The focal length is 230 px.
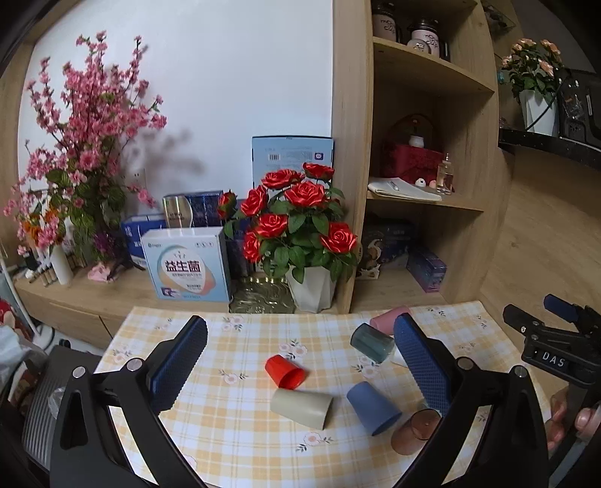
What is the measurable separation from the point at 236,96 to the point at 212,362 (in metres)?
0.854

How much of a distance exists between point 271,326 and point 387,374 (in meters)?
0.322

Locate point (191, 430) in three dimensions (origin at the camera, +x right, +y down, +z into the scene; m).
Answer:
(-0.206, 0.347, 0.305)

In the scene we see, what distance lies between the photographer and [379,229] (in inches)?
30.50

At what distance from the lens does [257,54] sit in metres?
0.616

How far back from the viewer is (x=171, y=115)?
0.693 meters

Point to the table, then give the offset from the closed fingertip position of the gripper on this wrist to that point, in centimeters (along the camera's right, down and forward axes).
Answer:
[233,432], offset (-12.2, 30.7, 18.8)

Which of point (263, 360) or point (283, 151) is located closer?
point (263, 360)

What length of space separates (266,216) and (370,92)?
0.355 meters

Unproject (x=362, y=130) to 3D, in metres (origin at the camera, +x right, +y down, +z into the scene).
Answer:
(0.138, -0.258, 0.441)

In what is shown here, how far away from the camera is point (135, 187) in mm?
720

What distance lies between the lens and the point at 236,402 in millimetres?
382

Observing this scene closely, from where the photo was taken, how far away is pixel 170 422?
30.9 cm

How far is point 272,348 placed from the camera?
527mm

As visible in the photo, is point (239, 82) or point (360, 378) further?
point (239, 82)

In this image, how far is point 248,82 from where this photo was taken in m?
0.668

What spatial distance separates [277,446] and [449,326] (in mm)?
582

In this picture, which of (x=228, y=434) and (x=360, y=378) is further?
(x=360, y=378)
